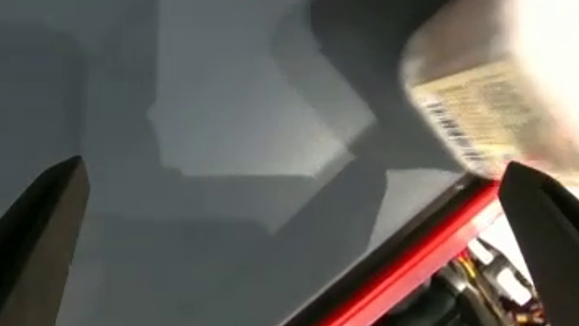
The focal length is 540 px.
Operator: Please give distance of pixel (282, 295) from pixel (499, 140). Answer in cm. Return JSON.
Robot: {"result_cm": 8.1}
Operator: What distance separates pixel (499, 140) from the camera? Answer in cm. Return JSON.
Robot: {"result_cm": 13.9}
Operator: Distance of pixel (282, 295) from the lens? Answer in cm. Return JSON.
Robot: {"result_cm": 17.3}
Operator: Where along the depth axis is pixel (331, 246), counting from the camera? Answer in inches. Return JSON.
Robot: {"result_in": 6.9}
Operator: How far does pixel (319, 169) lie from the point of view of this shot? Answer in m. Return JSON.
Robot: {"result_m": 0.174}
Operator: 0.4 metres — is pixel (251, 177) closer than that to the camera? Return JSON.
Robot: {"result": true}
